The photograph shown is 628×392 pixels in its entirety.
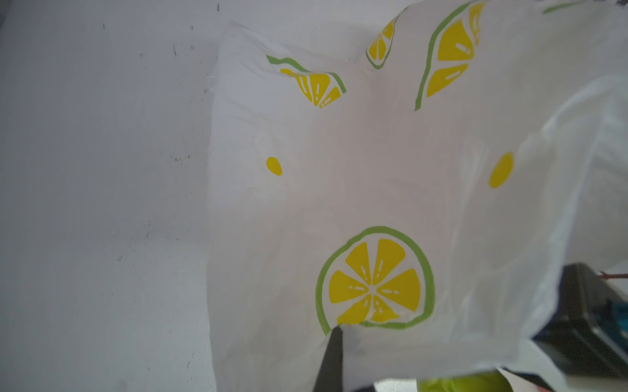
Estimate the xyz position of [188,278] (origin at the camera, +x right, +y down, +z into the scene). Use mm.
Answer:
(-166, 77, 255)

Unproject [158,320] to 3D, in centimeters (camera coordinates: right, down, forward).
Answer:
(-19.2, 11.7, 24.3)

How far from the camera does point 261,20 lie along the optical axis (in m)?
0.34

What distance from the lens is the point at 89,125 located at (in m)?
0.27

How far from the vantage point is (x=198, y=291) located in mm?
254

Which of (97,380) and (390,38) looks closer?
(390,38)

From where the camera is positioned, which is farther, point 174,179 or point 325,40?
point 325,40

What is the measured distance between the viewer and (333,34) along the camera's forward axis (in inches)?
14.26

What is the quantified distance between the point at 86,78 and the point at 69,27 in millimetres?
78

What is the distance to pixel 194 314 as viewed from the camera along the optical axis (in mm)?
249

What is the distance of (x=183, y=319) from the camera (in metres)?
0.25

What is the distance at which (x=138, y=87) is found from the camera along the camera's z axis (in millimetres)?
292

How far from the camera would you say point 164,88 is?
11.70 inches

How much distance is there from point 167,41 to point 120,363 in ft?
1.26

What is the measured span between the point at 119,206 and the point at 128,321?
4.82 inches

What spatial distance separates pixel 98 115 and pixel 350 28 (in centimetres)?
38.2
